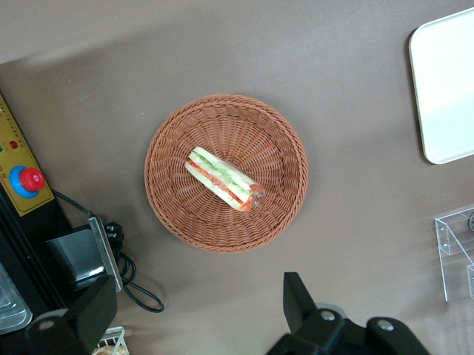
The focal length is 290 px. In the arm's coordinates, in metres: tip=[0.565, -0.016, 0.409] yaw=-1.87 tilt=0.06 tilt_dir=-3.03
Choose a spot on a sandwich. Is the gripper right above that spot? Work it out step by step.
Sandwich: at (224, 180)
Where the gripper would land: (225, 170)
Offset right in the image ≈ -0.003 m
Offset up in the image ≈ -0.015 m
Image right, in the arm's axes = (cos(yaw), sin(yaw)) = (cos(-1.87), sin(-1.87)) = (-0.295, -0.956)
Image up, in the arm's axes = (-sin(yaw), cos(yaw)) = (0.956, -0.295)
Move = offset right × image right + offset up × image up = -0.003 × (-0.295, -0.956) + (-0.015) × (0.956, -0.295) = (-0.013, 0.007) m
Goal = tip + move = (0.565, -0.016) + (-0.013, 0.007) = (0.552, -0.009) m
Length of the move = √((-0.013)² + 0.007²) = 0.015 m
Lined up (within 0.02 m)? 0.015 < 0.02, so yes
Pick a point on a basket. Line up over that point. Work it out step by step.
Basket: at (171, 208)
Where the gripper would land: (225, 170)
Offset right in the image ≈ -0.105 m
Offset up in the image ≈ -0.083 m
Image right, in the arm's axes = (cos(yaw), sin(yaw)) = (cos(-1.87), sin(-1.87)) = (-0.295, -0.956)
Image up, in the arm's axes = (-sin(yaw), cos(yaw)) = (0.956, -0.295)
Move = offset right × image right + offset up × image up = -0.105 × (-0.295, -0.956) + (-0.083) × (0.956, -0.295) = (-0.048, 0.125) m
Goal = tip + move = (0.565, -0.016) + (-0.048, 0.125) = (0.517, 0.109) m
Length of the move = √((-0.048)² + 0.125²) = 0.134 m
Lined up already (within 0.02 m)? 0.134 ≥ 0.02, so no
